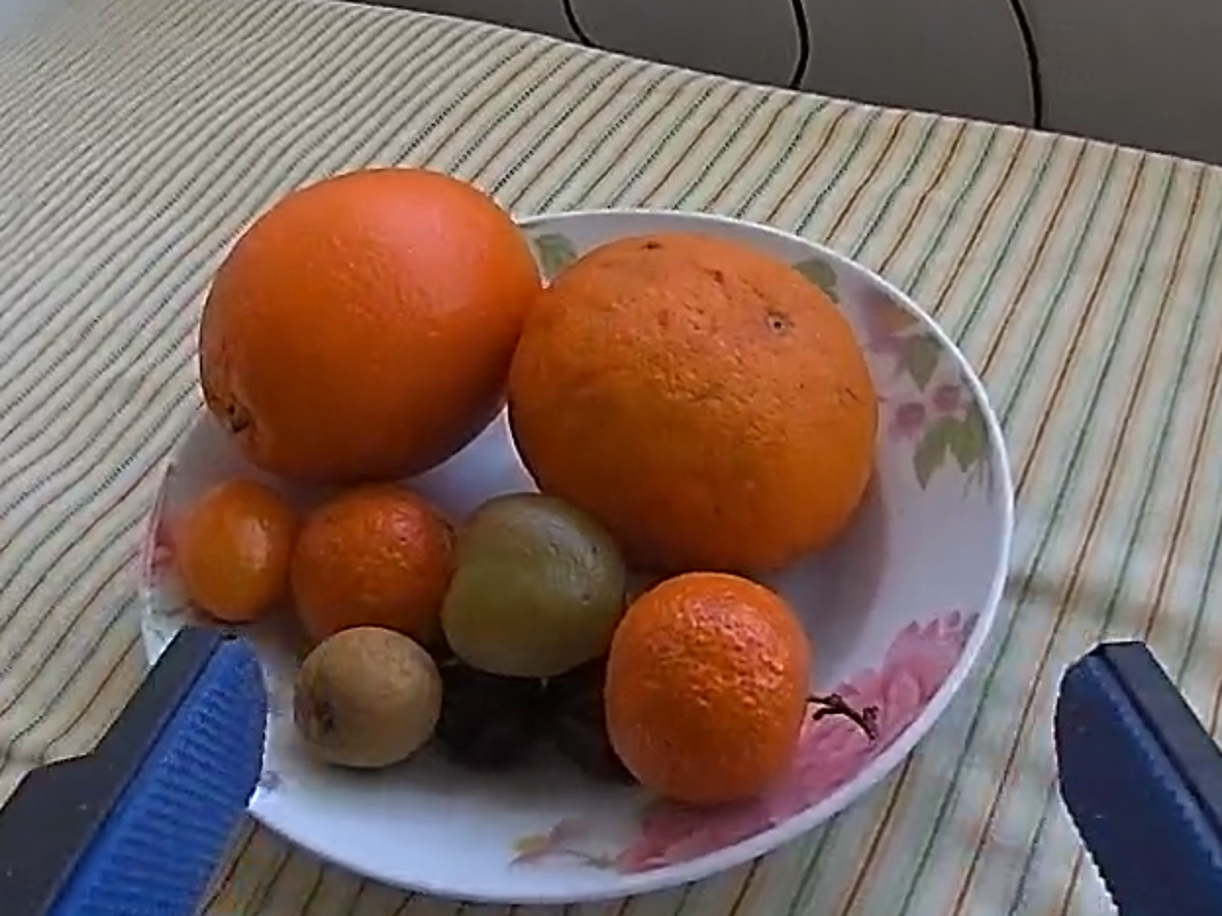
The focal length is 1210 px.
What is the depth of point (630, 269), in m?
0.22
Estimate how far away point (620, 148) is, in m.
0.37
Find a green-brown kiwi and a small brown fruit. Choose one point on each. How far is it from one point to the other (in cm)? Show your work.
Green-brown kiwi: pixel (528, 587), depth ≈ 19.9 cm
Small brown fruit: pixel (365, 701), depth ≈ 18.9 cm
Gap across the image ≈ 3.2 cm
Depth gap = 19.9 - 18.9 = 1.0 cm
Total distance = √(gap across the image² + depth gap²) = √(3.2² + 1.0²) = 3.4 cm
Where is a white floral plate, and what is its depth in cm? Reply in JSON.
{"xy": [928, 367], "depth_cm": 24.8}
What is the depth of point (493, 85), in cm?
40.6
